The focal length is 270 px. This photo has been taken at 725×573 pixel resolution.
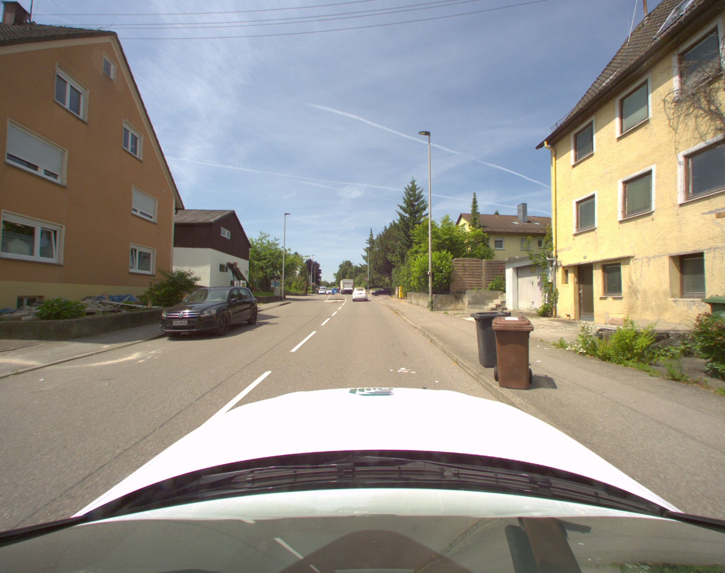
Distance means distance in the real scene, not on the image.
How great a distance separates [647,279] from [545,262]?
3883mm

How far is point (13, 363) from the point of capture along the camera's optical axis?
5.37 meters

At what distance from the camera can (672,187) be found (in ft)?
21.9

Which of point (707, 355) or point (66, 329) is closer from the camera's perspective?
point (707, 355)

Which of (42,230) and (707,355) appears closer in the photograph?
(707,355)

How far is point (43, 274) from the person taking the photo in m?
9.22

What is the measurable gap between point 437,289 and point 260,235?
2919 centimetres

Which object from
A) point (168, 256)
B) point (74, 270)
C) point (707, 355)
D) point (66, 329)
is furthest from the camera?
point (168, 256)

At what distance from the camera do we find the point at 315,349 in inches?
265

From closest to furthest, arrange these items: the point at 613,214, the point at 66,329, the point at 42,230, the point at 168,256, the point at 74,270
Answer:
1. the point at 66,329
2. the point at 613,214
3. the point at 74,270
4. the point at 42,230
5. the point at 168,256

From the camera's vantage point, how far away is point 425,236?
20667 millimetres

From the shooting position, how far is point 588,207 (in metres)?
10.6

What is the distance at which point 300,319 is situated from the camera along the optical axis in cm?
1330

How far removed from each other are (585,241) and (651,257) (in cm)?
238

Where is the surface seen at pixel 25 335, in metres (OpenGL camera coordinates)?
(-8.97, -1.30, -7.12)

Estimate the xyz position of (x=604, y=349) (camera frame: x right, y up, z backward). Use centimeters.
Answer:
(415, -112, -475)

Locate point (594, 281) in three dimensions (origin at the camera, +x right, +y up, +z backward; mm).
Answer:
(7318, 109, -8737)

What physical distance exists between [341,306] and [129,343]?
14.5m

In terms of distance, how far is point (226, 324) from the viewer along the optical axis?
358 inches

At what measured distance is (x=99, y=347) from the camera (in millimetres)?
7000

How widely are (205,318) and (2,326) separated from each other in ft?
15.2

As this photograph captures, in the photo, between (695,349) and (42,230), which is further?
(42,230)

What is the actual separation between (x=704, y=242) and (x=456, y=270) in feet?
32.0
